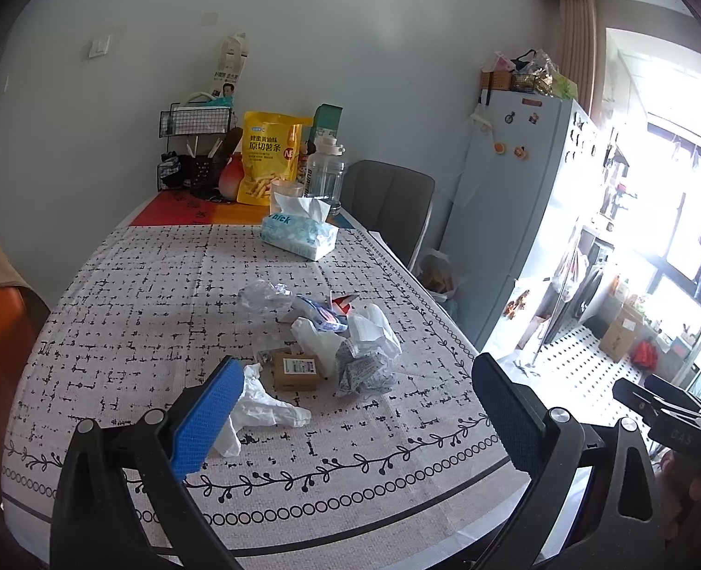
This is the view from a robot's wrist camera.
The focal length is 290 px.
The distance from the camera to the crumpled white tissue at <260, 409> is 9in.
A straight line from the table at <126, 305> to the yellow snack bag at <269, 157> would be 23in long.
The distance between the lens and the crumpled printed paper ball at <364, 372> is 11in.
In this image, the table at <126, 305> is behind the small brown cardboard box at <295, 372> by roughly 2in.
Along the camera's viewing axis, the tissue pack at <299, 233> is 22in out.
Checking the blue-and-red wrapper at <322, 312> against the yellow snack bag at <269, 157>, the farther from the camera turns out to be the yellow snack bag.
The depth gap between point <234, 222> and the farther point <554, 277> is 29in.
